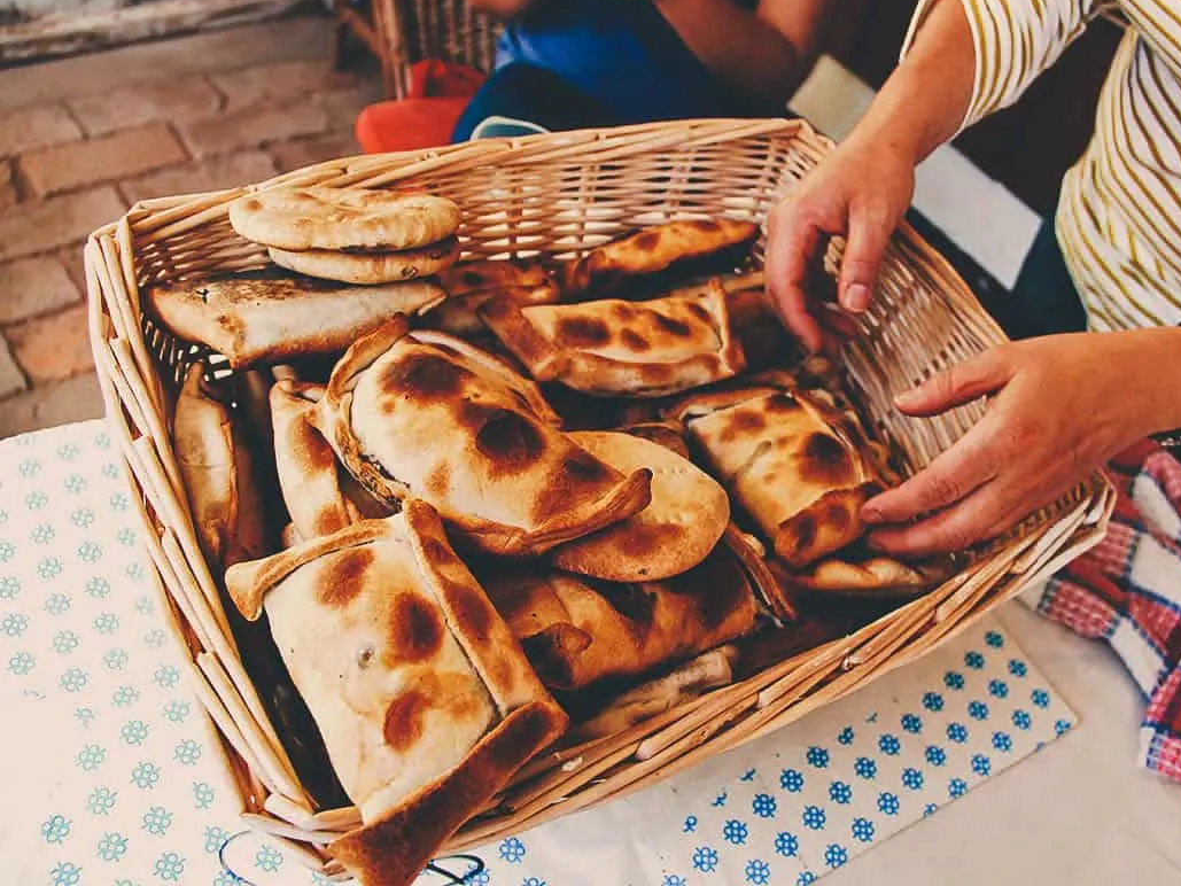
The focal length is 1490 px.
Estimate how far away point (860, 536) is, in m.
0.804
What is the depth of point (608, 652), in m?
0.705
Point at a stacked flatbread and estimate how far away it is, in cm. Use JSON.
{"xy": [351, 231], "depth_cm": 77.8}
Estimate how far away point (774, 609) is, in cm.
77.1
